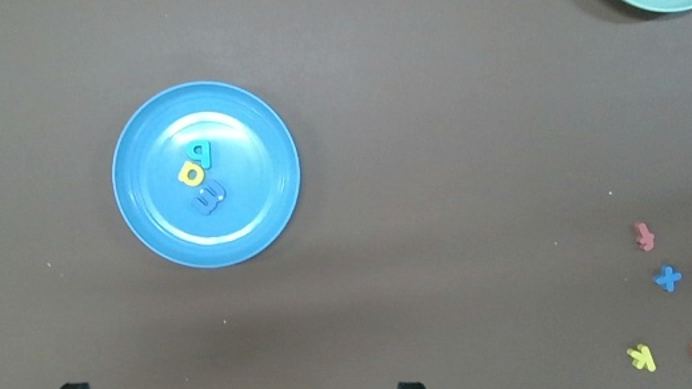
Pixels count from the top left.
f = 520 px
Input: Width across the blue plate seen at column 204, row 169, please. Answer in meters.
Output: The blue plate seen at column 204, row 169: about 0.197 meters.
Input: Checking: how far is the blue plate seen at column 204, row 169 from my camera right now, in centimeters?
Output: Around 56.3 centimeters.
